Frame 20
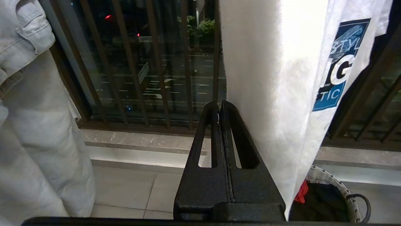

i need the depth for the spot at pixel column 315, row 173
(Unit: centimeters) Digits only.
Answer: 88.3
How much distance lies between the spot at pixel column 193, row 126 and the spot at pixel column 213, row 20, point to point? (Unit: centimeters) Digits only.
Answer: 64.9
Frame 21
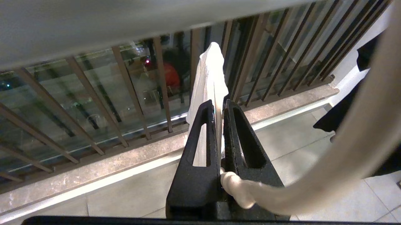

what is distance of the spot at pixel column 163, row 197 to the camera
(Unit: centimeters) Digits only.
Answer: 126.4
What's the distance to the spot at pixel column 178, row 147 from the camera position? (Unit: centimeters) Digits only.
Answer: 126.4
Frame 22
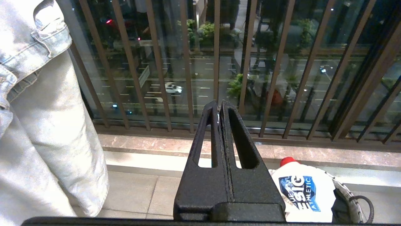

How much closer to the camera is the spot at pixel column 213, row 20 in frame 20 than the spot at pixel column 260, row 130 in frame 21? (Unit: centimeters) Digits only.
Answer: 66.6
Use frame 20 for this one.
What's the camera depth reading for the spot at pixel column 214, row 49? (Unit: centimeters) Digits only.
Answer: 91.1
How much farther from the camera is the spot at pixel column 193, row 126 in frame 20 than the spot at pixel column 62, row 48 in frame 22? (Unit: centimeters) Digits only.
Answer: 86.1
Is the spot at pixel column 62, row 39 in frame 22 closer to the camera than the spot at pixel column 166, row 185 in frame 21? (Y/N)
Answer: Y
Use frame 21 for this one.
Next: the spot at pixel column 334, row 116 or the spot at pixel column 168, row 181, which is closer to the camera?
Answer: spot at pixel column 334, row 116
